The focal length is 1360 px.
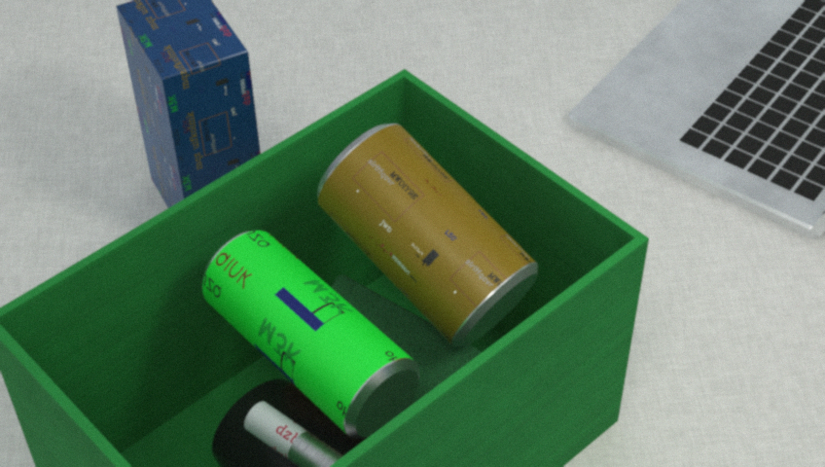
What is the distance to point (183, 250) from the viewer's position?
2.587ft

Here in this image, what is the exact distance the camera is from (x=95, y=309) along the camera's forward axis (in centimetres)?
76.3

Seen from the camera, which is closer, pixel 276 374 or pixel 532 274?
pixel 532 274

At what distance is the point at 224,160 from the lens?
930 mm

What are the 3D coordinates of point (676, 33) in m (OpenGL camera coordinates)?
(0.219, 0.166, -1.127)

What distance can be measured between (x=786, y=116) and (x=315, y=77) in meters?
0.375

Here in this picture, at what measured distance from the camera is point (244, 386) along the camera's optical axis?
2.916ft

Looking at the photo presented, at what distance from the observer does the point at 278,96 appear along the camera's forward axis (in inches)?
43.07

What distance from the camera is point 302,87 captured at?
43.39 inches

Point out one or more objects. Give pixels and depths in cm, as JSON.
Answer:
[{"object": "box", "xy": [189, 92], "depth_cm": 87.6}]

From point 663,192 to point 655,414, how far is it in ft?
0.677

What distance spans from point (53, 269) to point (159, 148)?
11.6cm

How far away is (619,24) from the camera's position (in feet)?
3.790

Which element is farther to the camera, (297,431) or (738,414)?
(738,414)

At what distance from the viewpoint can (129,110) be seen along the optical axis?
3.556 ft

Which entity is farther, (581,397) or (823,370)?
(823,370)

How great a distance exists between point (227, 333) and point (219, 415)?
0.180ft

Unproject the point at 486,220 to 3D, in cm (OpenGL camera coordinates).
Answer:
(4.1, 0.7, -75.6)
